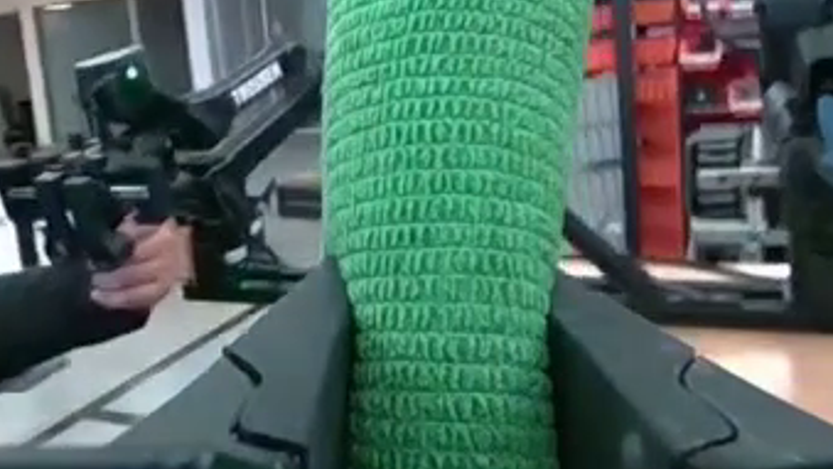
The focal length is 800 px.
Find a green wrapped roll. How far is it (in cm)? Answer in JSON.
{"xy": [450, 173], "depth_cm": 8.9}
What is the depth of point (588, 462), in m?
0.074
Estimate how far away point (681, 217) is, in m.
2.523
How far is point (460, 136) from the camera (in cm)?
9.0
